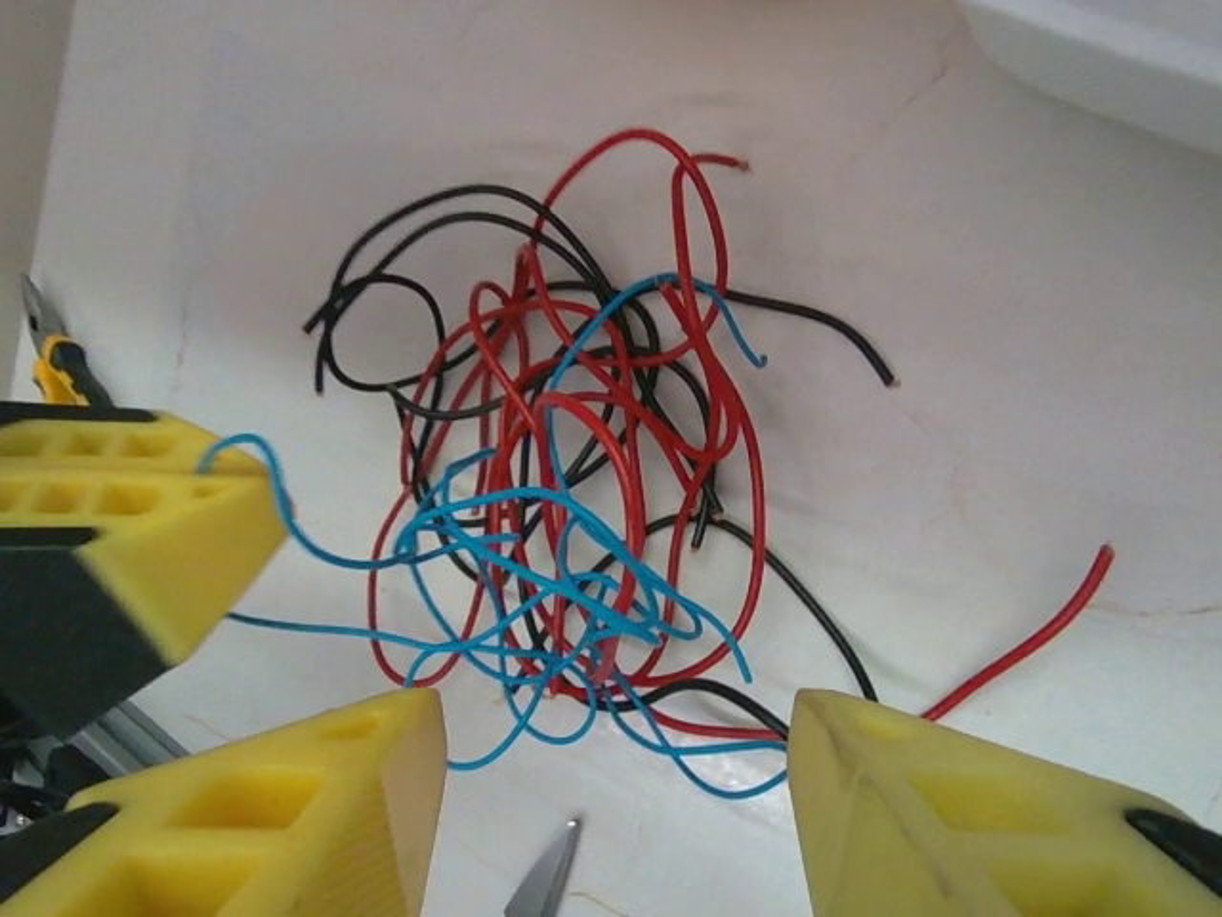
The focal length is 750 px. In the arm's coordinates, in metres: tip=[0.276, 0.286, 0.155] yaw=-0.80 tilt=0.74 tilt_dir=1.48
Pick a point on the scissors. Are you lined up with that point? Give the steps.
Scissors: at (554, 860)
Spot straight below the gripper: (866, 607)
Gap right in the image ≈ -0.106 m
Gap up in the image ≈ -0.096 m
Image right, in the arm's axes = (cos(yaw), sin(yaw)) = (cos(-0.80), sin(-0.80)) = (0.697, -0.717)
Image up, in the arm's axes = (-sin(yaw), cos(yaw)) = (0.717, 0.697)
Move = gap right × image right + gap up × image up = -0.106 × (0.697, -0.717) + (-0.096) × (0.717, 0.697) = (-0.143, 0.009) m
New position = tip + move = (0.276, 0.286) + (-0.143, 0.009) = (0.133, 0.295) m
Distance to move = √((-0.143)² + 0.009²) = 0.143 m
Lined up (within 0.02 m)? 0.143 ≥ 0.02, so no
